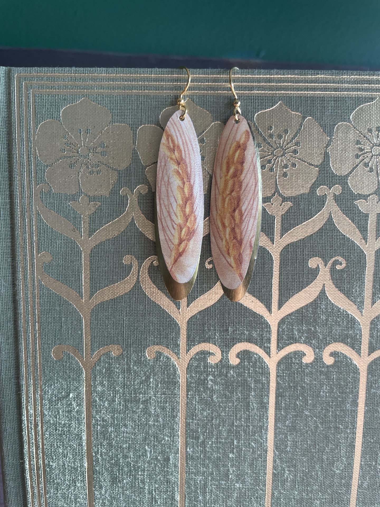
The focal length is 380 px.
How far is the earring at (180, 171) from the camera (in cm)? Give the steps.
Opposite edges: (187, 68), (187, 294)
Real size ≈ 8.3 cm
Apparent size = 294 − 68 = 226 px
Distance from the camera = focal length × real size / apparent size = 380 × 8.3 / 226 = 14.0 cm
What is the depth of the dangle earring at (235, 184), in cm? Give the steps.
Opposite edges: (235, 67), (222, 286)
Real size ≈ 8.0 cm
Apparent size = √((235 − 222)² + (286 − 67)²) = 219 px
Distance from the camera = focal length × real size / apparent size = 380 × 8.0 / 219 = 13.9 cm
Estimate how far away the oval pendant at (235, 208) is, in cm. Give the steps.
Opposite edges: (239, 114), (239, 300)
Real size ≈ 6.7 cm
Apparent size = 300 − 114 = 186 px
Distance from the camera = focal length × real size / apparent size = 380 × 6.7 / 186 = 13.7 cm
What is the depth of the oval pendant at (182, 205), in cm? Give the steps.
Opposite edges: (179, 110), (179, 300)
Real size ≈ 6.9 cm
Apparent size = 300 − 110 = 190 px
Distance from the camera = focal length × real size / apparent size = 380 × 6.9 / 190 = 13.8 cm
